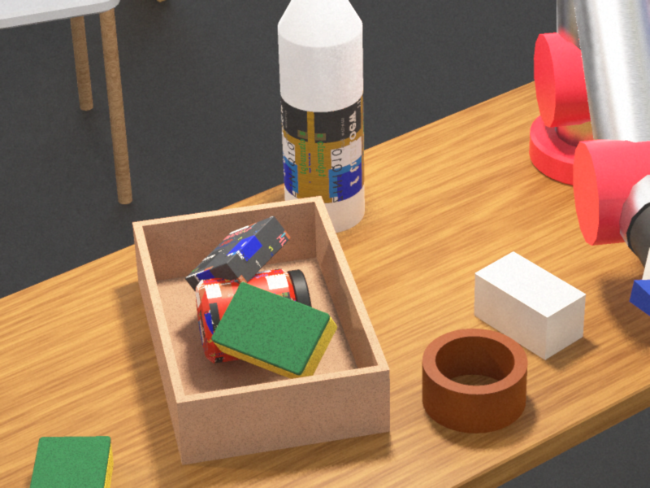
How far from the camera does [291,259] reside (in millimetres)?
2075

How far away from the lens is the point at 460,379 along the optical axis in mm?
1912

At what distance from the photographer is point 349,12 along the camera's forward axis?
6.573 ft

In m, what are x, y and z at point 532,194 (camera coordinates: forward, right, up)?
(2.175, 0.232, 0.055)

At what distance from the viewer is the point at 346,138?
206.1cm

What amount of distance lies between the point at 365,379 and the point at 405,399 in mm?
94

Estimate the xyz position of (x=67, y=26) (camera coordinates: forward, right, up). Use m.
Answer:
(4.467, -0.591, 0.499)

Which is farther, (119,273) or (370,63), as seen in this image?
(370,63)

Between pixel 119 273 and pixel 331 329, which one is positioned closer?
pixel 331 329

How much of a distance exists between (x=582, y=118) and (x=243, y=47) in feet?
7.50

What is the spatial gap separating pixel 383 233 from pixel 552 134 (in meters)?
0.24

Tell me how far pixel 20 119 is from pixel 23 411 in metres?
2.31

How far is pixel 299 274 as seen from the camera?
1.92 metres

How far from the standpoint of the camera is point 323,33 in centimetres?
198.7

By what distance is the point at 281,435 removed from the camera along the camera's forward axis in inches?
71.81

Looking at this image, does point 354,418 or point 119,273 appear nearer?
point 354,418

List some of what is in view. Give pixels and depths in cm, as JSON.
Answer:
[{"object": "box", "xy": [241, 253], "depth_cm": 190.7}, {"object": "sponge", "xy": [274, 332], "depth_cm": 183.6}]

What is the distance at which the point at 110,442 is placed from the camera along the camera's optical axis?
1802mm
